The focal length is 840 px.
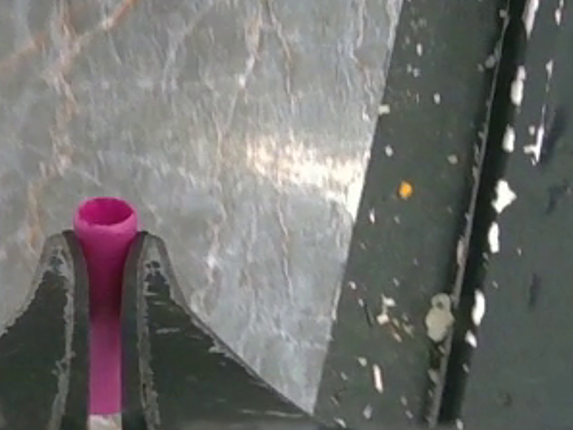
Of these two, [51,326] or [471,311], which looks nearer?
[51,326]

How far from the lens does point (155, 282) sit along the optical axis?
0.390ft

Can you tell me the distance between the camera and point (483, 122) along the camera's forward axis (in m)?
0.281

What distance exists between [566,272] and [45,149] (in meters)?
0.155

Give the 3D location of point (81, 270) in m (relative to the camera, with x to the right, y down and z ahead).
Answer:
(-0.031, 0.008, 0.123)

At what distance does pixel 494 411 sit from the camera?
25.0cm

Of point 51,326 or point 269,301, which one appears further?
point 269,301

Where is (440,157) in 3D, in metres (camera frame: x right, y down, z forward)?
(0.047, -0.019, 0.277)

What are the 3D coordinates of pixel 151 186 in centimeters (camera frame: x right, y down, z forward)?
(-4.1, -0.9, 24.8)

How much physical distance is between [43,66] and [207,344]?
175 mm

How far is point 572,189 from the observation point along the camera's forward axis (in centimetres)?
26.2

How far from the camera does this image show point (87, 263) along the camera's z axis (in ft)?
0.417

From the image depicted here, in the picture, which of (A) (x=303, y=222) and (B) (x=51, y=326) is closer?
(B) (x=51, y=326)

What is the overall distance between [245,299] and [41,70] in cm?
9.4

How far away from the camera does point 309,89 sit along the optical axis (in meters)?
0.257

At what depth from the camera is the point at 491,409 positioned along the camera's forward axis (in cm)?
25.0

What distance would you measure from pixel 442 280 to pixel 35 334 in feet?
0.625

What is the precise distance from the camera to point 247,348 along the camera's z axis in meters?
0.246

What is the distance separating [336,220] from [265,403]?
0.569ft

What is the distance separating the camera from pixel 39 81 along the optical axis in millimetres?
248
